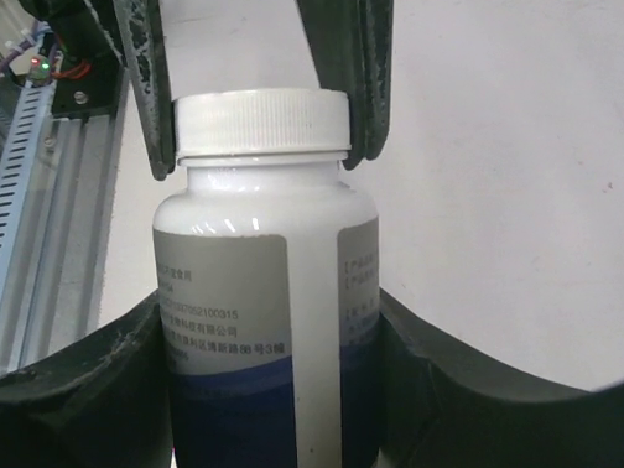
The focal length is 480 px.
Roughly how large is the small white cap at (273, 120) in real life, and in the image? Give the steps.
Actual size ≈ 3.5 cm
Edges: (175, 126), (348, 117)
Size in the image = √((348 - 175)² + (126 - 117)²) = 173 px
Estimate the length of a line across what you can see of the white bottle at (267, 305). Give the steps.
Actual size ≈ 4.6 cm
Edges: (162, 308), (378, 302)
Size in the image = √((378 - 162)² + (308 - 302)²) = 216 px
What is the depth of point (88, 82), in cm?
50.1
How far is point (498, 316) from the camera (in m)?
0.337
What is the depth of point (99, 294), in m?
0.388
